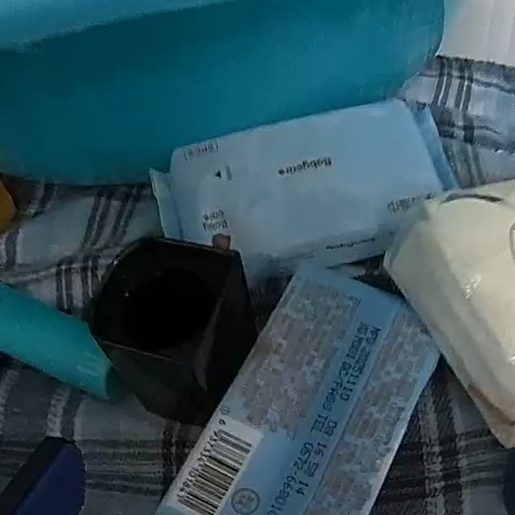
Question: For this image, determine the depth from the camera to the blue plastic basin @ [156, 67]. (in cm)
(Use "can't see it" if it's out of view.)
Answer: 11.9

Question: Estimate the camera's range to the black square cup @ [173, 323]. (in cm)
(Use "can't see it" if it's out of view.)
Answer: 12.5

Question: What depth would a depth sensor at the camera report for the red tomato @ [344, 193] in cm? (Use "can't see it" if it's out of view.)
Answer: can't see it

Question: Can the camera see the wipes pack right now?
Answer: Yes.

